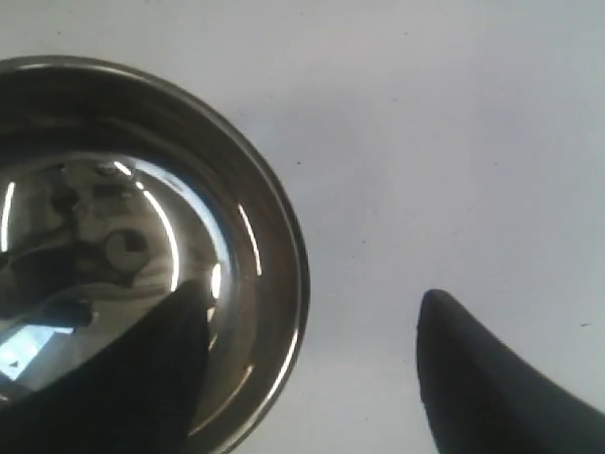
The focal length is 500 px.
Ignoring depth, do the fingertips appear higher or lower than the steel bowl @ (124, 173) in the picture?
lower
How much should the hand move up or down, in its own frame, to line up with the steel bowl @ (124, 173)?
3.2 centimetres up
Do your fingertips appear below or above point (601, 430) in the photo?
above
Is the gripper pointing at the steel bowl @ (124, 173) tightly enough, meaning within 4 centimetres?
no
